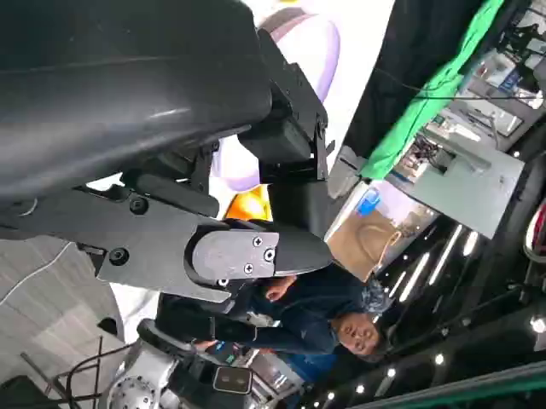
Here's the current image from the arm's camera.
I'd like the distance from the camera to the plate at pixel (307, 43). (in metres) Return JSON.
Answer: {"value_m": 0.33}
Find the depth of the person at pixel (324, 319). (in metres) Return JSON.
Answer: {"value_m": 1.57}
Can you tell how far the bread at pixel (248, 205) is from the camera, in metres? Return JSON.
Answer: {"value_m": 0.44}
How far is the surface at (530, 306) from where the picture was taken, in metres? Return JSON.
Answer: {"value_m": 3.17}
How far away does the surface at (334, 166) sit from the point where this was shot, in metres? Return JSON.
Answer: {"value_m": 1.15}
